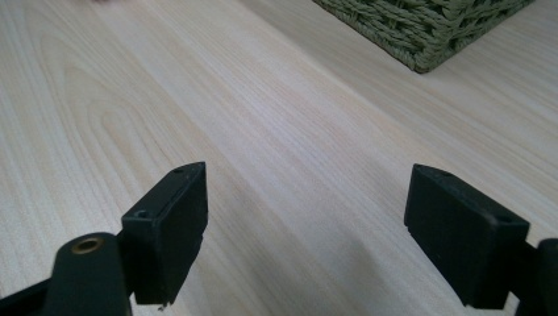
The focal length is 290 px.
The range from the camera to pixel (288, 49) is 7.5in.
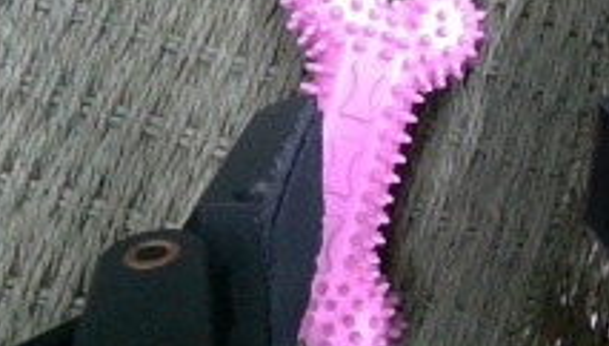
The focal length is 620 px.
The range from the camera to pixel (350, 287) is 6.6in.
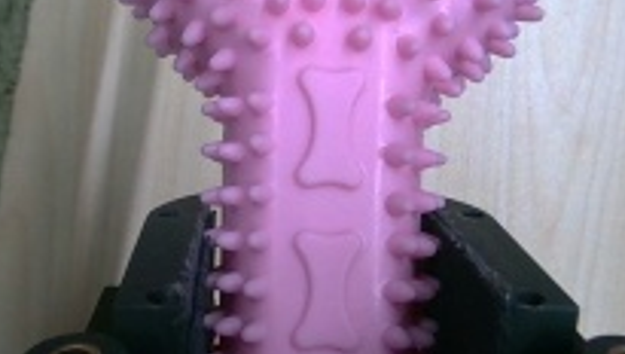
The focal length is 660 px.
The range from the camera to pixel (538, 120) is 8.6in.
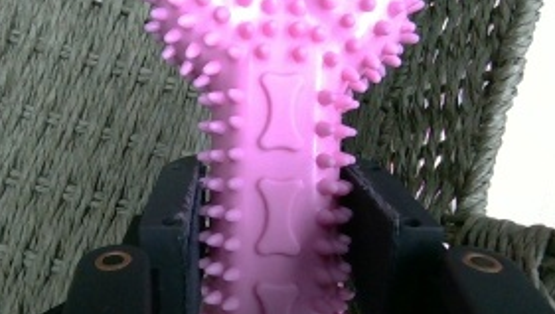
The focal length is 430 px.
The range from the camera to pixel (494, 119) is 4.7in.
